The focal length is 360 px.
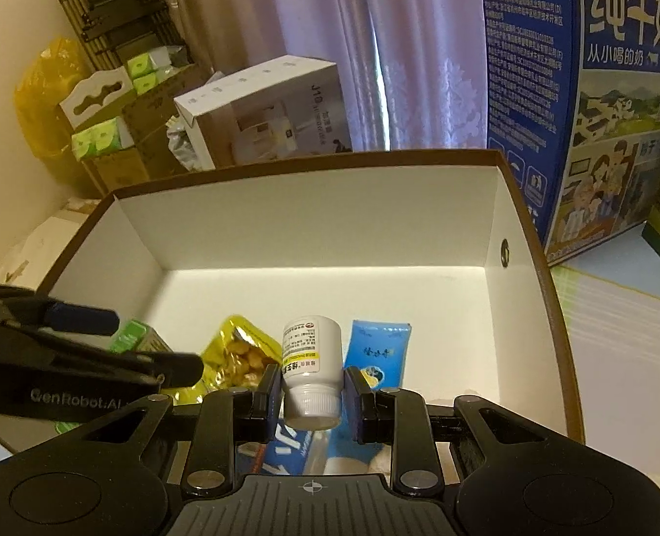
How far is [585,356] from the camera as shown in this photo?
22.9 cm

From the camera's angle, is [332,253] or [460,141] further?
[460,141]

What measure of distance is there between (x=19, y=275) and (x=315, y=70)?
4.357 ft

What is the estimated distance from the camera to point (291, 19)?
3.790 feet

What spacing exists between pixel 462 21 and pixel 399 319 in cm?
109.3

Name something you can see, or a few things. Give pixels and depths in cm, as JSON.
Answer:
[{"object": "pouch", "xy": [239, 355], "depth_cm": 26.7}, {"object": "blue tube", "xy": [379, 352], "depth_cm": 26.4}, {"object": "white pill bottle", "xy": [311, 363], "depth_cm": 13.1}, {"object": "green carton", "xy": [135, 335], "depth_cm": 24.6}]

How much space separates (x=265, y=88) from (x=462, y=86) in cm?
96.7

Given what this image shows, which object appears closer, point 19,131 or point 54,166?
point 19,131

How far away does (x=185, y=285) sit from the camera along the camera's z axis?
36.0 centimetres

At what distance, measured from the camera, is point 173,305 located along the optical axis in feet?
1.126

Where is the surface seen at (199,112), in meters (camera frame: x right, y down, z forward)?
(-0.137, -0.169, 0.347)

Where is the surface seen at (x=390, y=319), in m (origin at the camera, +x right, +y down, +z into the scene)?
(0.048, 0.041, 0.287)

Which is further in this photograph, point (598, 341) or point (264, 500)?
point (598, 341)

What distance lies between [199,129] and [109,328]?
0.776 feet

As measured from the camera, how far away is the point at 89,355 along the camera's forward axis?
0.113 m

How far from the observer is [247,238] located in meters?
0.323

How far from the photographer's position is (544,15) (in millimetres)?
155

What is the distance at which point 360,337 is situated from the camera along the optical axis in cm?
27.6
